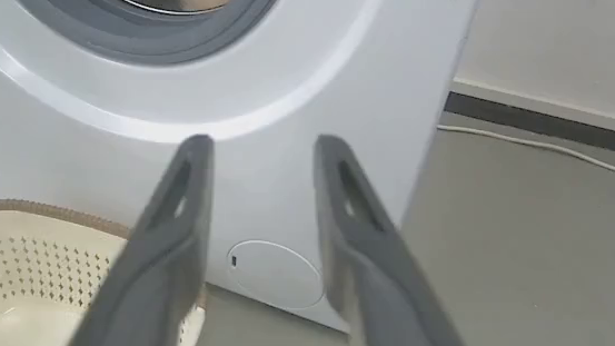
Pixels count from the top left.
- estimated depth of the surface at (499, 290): 78.3 cm
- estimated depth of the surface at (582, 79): 96.0 cm
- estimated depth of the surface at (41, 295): 64.9 cm
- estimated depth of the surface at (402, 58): 41.5 cm
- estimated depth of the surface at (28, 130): 59.8 cm
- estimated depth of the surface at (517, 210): 90.1 cm
